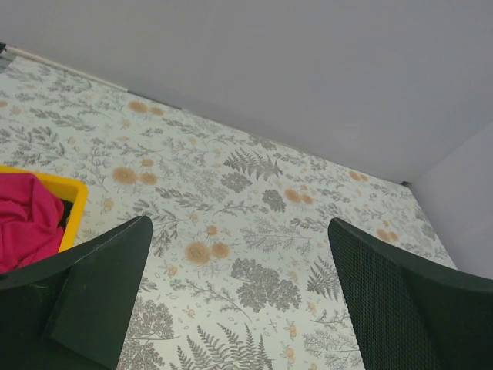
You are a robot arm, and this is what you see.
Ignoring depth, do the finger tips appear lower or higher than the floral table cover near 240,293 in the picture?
The finger tips are higher in the picture.
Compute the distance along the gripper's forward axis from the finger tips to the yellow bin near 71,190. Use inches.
Measured along the approach axis, the fingertips are short of the yellow bin near 71,190 by 6 inches.
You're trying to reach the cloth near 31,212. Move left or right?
The cloth near 31,212 is positioned to the gripper's left.
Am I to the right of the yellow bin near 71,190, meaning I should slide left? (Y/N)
Y
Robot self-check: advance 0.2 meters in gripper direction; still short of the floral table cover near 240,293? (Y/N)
N
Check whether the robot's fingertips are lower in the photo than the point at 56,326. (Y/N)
N.
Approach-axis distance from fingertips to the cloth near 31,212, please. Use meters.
The along-axis distance from the fingertips to the cloth near 31,212 works out to 0.11 meters.
